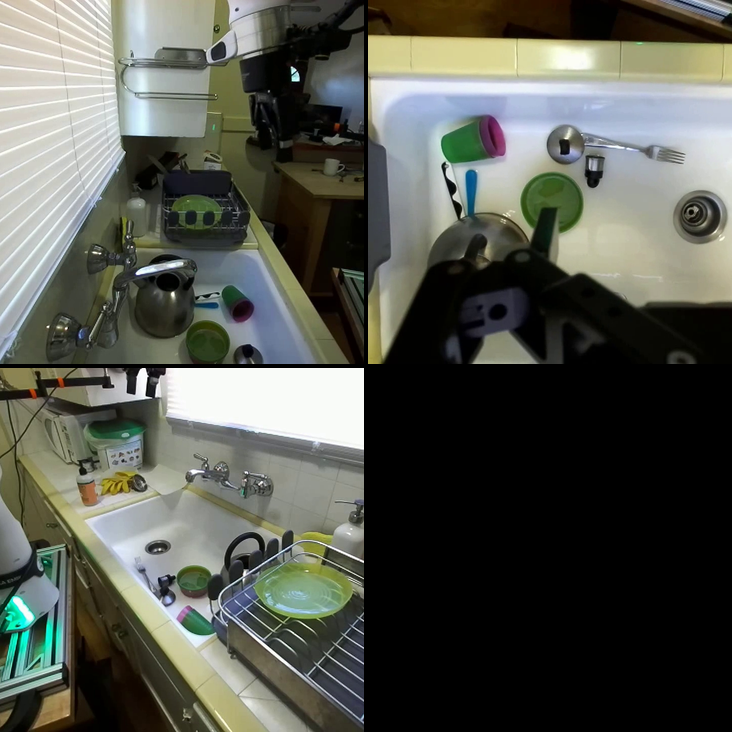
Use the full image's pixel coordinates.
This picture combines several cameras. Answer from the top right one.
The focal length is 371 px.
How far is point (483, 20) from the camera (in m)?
1.486
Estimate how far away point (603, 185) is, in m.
0.757
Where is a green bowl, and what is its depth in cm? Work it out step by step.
Pixel: (552, 192)
Endpoints: (520, 195), (582, 206)
Span in pixels = sqrt((582 - 520)^2 + (206 - 195)^2) = 63 px
True span: about 12.3 cm
Depth = focal length * true span / span in pixels = 371 * 12.3 / 63 = 72.4 cm
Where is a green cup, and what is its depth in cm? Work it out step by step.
Pixel: (465, 141)
Endpoints: (441, 146), (503, 134)
Span in pixels = sqrt((503 - 441)^2 + (146 - 134)^2) = 63 px
True span: about 11.7 cm
Depth = focal length * true span / span in pixels = 371 * 11.7 / 63 = 68.9 cm
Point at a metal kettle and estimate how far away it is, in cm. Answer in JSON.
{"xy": [503, 232], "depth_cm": 70.6}
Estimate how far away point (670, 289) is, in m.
0.782
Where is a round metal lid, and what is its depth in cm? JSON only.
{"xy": [564, 144], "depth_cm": 72.7}
